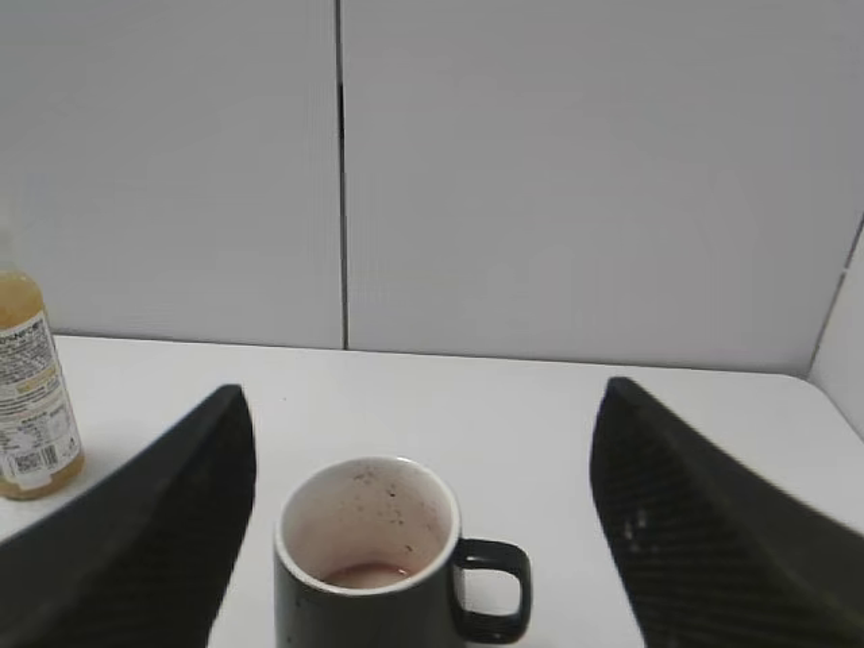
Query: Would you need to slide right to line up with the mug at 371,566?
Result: No.
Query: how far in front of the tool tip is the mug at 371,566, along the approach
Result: 0.160 m ahead.
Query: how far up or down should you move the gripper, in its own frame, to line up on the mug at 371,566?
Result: Move the gripper 0.197 m down.
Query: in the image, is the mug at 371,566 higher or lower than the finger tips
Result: The mug at 371,566 is lower in the image.
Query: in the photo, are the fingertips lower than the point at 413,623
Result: No.
